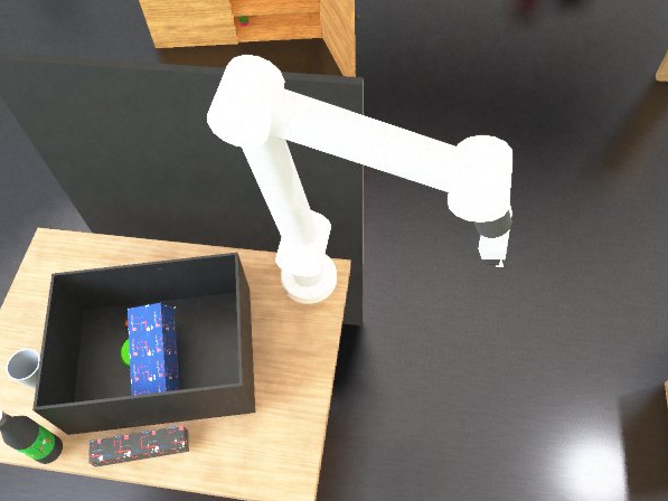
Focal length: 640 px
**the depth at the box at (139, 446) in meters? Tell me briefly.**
Somewhere near 1.28 metres.

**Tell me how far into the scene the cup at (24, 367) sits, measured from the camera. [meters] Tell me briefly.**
It's roughly 1.37 metres from the lens.

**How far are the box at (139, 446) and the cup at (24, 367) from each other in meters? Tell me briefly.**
My estimate is 0.33 metres.

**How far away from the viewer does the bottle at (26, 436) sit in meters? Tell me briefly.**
I'd say 1.19 metres.

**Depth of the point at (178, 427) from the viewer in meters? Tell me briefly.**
1.30 metres, roughly.

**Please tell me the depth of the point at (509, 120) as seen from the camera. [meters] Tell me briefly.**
Somewhere near 2.70 metres.

